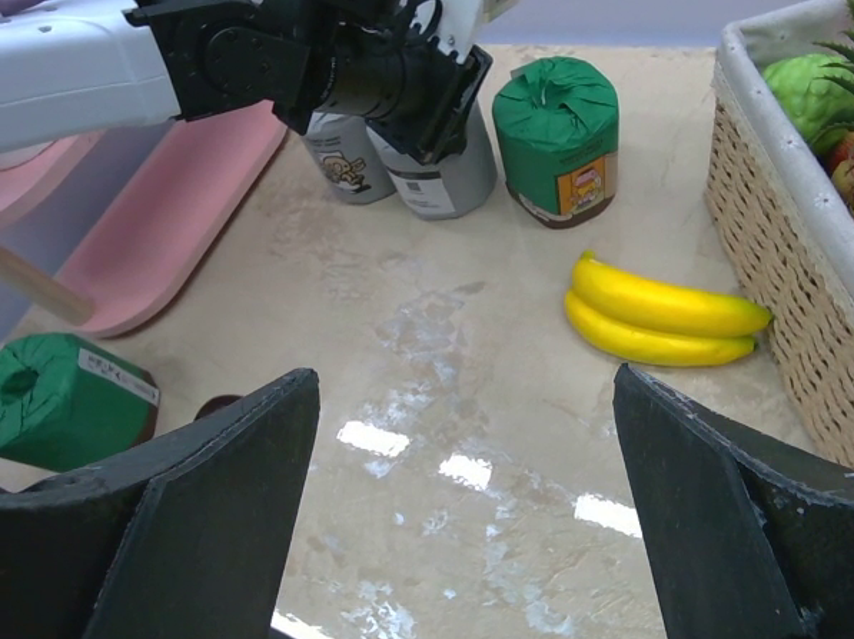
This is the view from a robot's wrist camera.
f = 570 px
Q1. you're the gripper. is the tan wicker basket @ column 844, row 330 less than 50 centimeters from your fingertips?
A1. Yes

